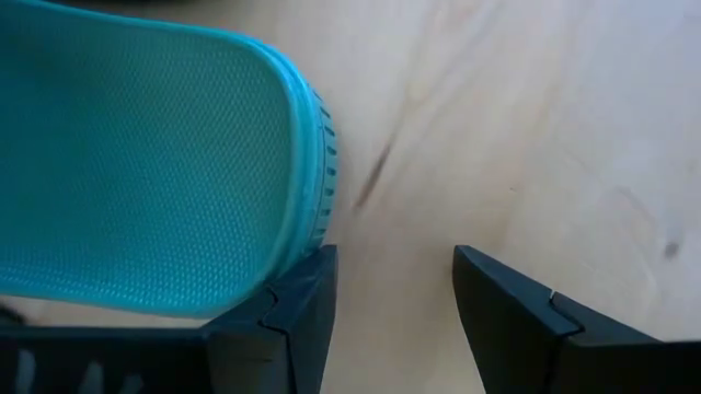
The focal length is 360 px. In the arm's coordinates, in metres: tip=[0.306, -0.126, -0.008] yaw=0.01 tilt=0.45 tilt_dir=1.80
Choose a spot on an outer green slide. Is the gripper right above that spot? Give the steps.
Outer green slide: pixel (144, 164)
Spot straight below the gripper: (386, 262)
Offset right in the image ≈ -0.068 m
Offset up in the image ≈ 0.030 m
Image right, in the arm's axes = (cos(yaw), sin(yaw)) = (cos(0.01), sin(0.01)) = (1.000, 0.010)
Image up, in the arm's axes = (-sin(yaw), cos(yaw)) = (-0.010, 1.000)
Move = offset right × image right + offset up × image up = -0.068 × (1.000, 0.010) + 0.030 × (-0.010, 1.000) = (-0.068, 0.029) m
New position = tip + move = (0.306, -0.126) + (-0.068, 0.029) = (0.238, -0.097) m
Length of the move = √((-0.068)² + 0.029²) = 0.074 m
Lined up (within 0.02 m)? 0.074 ≥ 0.02, so no
